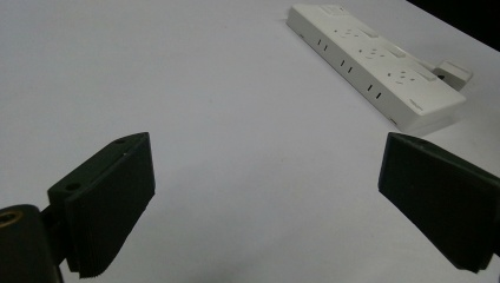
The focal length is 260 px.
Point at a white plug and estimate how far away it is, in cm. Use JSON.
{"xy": [393, 78], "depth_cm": 26.1}
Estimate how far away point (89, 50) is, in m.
0.229
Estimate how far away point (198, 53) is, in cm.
26.0
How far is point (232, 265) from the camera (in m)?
0.136
